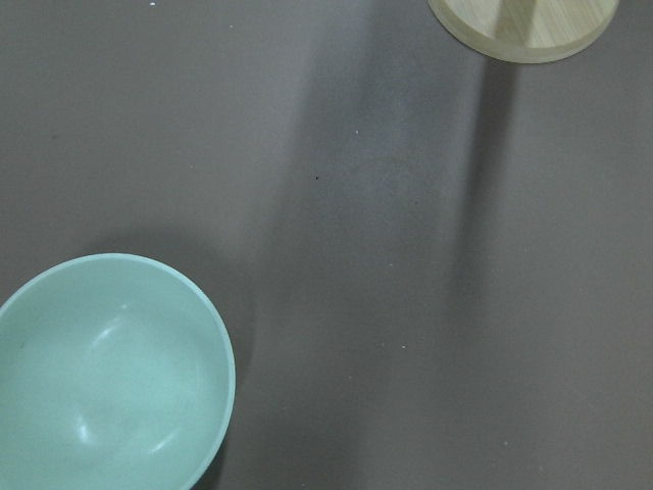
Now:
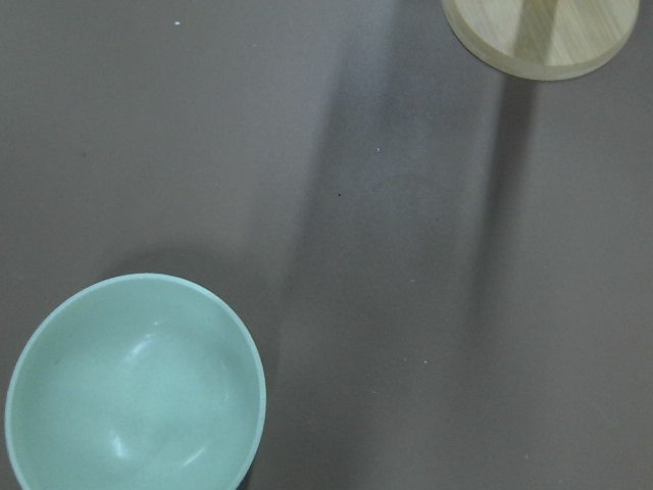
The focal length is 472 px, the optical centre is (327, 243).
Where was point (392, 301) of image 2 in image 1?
[369, 285]
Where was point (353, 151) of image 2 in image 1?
[331, 133]
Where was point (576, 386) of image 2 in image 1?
[557, 371]
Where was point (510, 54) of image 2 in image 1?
[491, 36]
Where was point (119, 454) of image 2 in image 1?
[87, 441]
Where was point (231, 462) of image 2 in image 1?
[199, 448]
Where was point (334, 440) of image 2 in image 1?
[309, 427]
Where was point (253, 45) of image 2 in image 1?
[230, 26]
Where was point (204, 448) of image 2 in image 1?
[175, 435]
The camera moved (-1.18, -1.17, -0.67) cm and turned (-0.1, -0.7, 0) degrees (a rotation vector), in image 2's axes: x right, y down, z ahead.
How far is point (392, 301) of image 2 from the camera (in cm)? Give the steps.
Match in image 1: (369, 285)
Lens distortion: small
With the camera's turn undone = (369, 285) rotated by (0.1, 0.7, 0) degrees = (375, 284)
Shift in x = 375 - 392 = -17 px
Pixels from centre = 375 - 327 = 48 px
Depth = (focal length * move right - pixels from centre * move ahead) / shift = (472 * (-1.18) - 48 * (-0.67)) / (-17) = (-556.96 - (-32.16)) / (-17) = -524.8 / (-17) = 30.9 cm
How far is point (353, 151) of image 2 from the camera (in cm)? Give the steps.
Match in image 1: (331, 133)
Lens distortion: small
With the camera's turn undone = (331, 133) rotated by (0.1, 0.7, 0) degrees = (337, 132)
Shift in y = 132 - 151 = -19 px
Pixels from centre = 132 - 243 = -111 px
Depth = (focal length * move down - pixels from centre * move ahead) / shift = (472 * (-1.17) - (-111) * (-0.67)) / (-19) = (-552.24 - 74.37) / (-19) = -626.61 / (-19) = 33.0 cm
